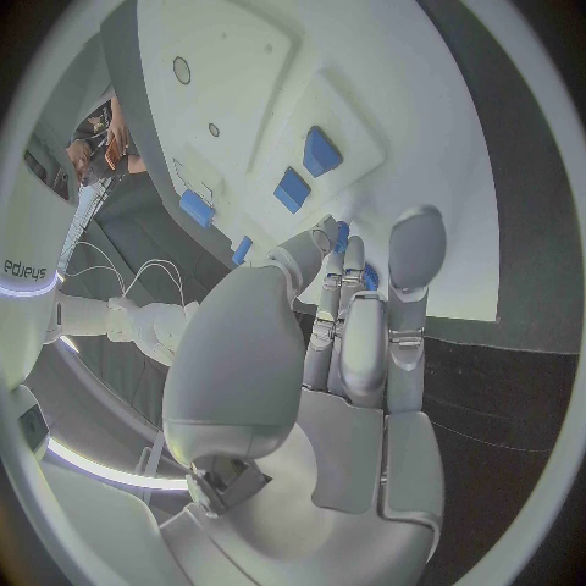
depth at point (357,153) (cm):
8
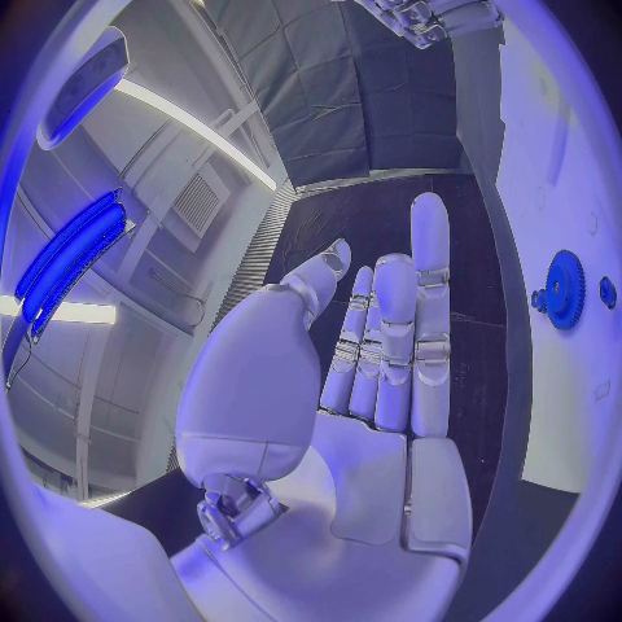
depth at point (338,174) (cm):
113
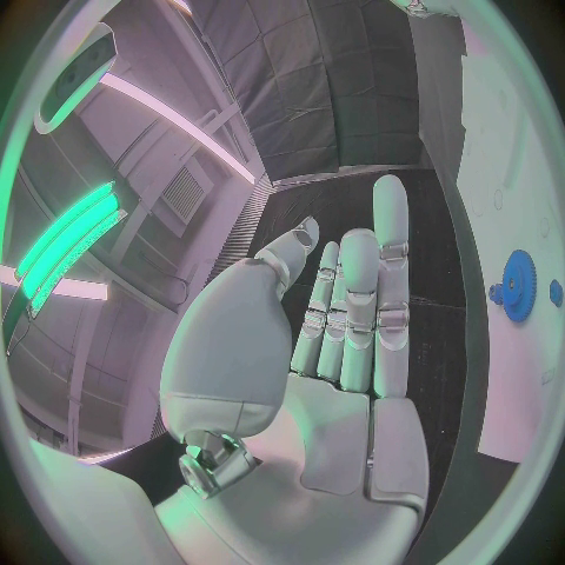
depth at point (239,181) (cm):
186
